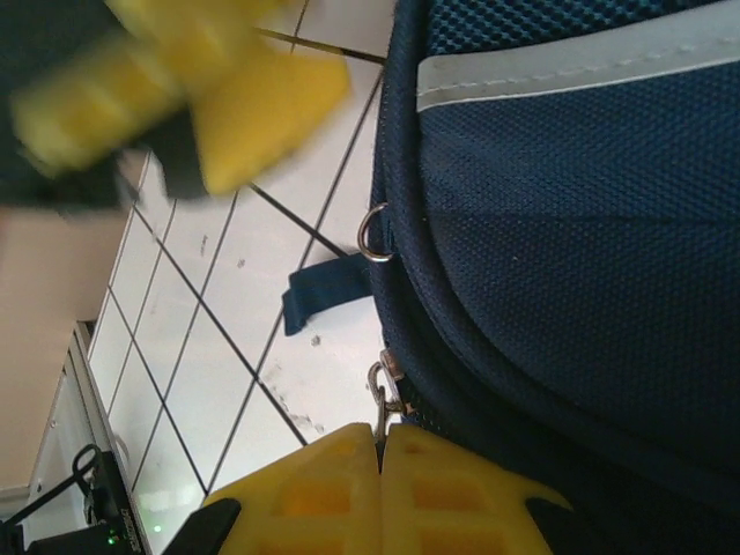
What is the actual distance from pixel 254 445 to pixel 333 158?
181mm

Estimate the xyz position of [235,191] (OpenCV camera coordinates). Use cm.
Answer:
(-4.9, -3.3, 16.6)

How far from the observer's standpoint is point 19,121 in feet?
0.24

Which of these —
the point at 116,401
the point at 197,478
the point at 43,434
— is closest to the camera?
the point at 197,478

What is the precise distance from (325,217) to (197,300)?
0.520 ft

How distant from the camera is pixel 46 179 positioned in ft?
0.30

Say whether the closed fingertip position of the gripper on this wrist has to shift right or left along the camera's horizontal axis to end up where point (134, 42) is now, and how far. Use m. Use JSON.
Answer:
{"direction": "left", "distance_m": 0.040}

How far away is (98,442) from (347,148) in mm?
424

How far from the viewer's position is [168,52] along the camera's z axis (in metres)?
0.08

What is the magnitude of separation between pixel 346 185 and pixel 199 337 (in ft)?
0.59

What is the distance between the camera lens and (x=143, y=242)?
45.5 centimetres

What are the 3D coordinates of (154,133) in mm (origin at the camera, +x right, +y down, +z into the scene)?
(-74, -51, 156)

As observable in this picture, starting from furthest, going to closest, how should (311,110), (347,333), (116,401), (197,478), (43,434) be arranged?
1. (43,434)
2. (116,401)
3. (197,478)
4. (347,333)
5. (311,110)

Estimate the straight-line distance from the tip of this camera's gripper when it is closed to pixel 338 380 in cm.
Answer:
14.7

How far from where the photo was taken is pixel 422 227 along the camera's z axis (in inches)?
4.00

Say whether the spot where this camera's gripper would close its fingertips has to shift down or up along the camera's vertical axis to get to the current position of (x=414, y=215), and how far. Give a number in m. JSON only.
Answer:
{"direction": "up", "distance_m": 0.049}

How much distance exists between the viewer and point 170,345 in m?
0.39

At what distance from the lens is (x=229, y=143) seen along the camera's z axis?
15.5 cm

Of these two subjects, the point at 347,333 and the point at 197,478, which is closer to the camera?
the point at 347,333

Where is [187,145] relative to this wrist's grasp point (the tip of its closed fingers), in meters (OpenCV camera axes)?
(-0.065, -0.082, 0.064)

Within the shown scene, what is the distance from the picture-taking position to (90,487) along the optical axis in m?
0.44

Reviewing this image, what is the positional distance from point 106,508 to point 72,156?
437mm

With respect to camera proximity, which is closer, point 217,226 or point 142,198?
point 217,226

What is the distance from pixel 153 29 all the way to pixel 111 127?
0.93 inches

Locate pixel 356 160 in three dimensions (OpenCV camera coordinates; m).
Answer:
(-0.007, -0.066, 0.247)

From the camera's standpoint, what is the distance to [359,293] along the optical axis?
0.756 feet
